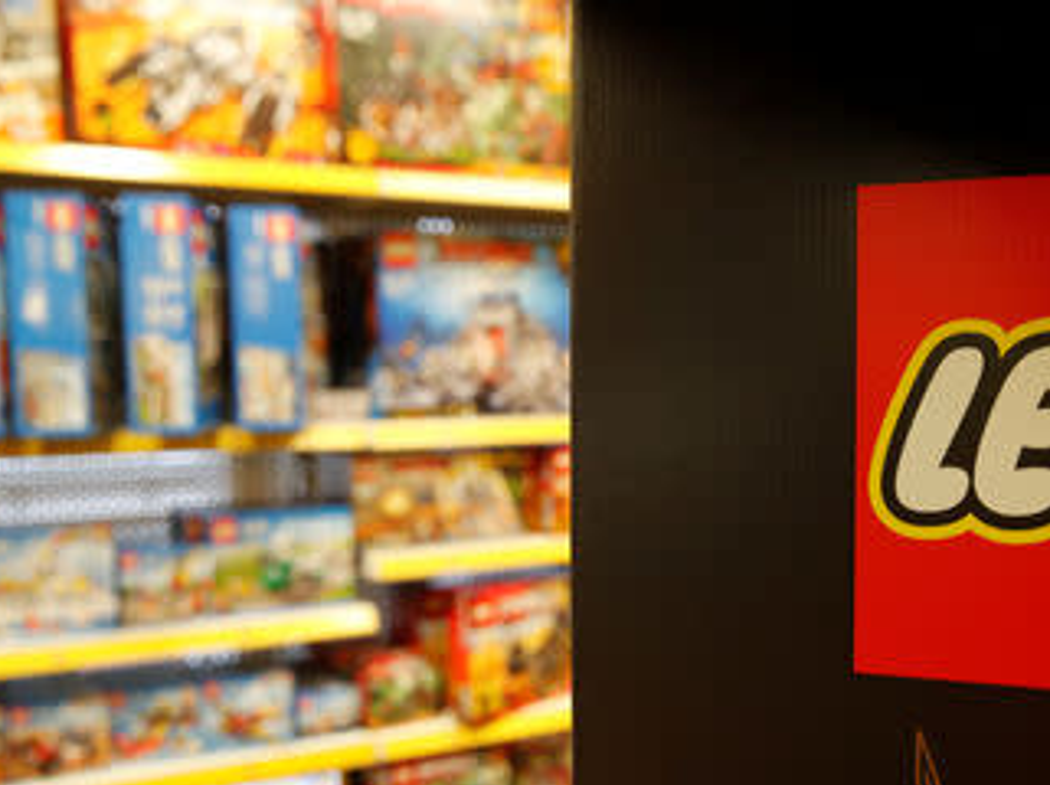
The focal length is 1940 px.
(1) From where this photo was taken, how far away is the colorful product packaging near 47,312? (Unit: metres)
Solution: The colorful product packaging near 47,312 sits about 2.966 m away.
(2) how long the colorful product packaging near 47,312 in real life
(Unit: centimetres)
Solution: My estimate is 37.0 cm.
